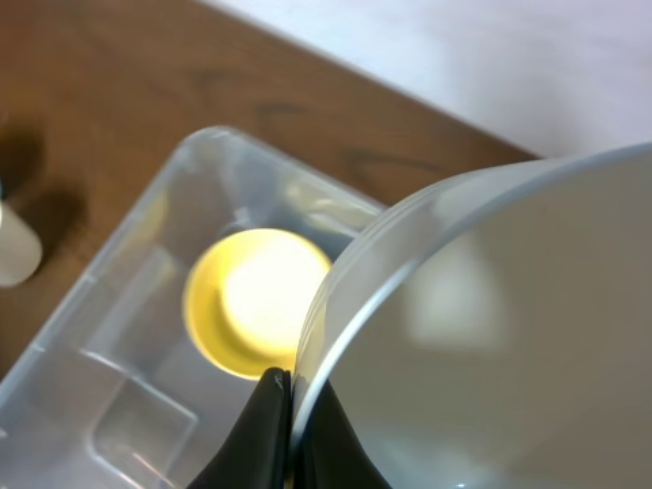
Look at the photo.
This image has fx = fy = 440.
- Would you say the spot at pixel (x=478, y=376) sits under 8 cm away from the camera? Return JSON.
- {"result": false}
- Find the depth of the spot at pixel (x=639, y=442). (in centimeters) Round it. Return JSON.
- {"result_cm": 14}
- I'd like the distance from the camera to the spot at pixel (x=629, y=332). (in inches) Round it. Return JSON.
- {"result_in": 5}
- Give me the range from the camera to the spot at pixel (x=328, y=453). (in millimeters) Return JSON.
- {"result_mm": 63}
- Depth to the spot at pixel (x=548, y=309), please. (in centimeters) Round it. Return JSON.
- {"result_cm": 14}
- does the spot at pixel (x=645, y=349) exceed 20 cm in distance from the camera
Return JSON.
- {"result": false}
